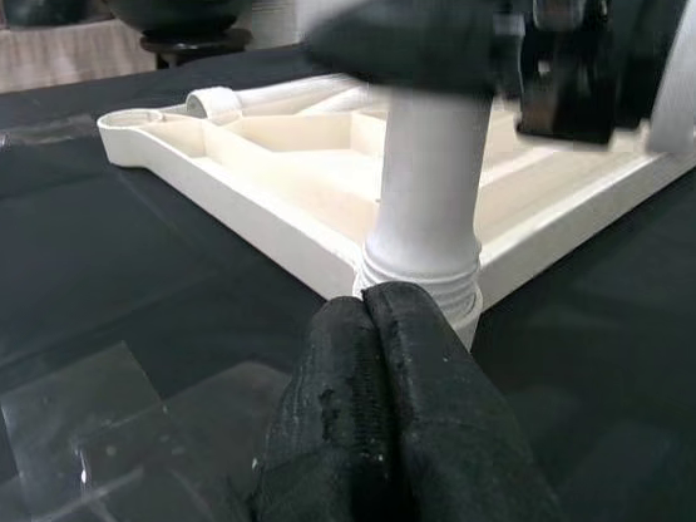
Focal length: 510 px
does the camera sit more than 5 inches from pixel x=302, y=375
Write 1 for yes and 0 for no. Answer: 0
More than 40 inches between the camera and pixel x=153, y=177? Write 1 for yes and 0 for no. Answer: 0
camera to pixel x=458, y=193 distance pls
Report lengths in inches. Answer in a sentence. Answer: Pixel x=458, y=193 lies at roughly 6.9 inches from the camera.
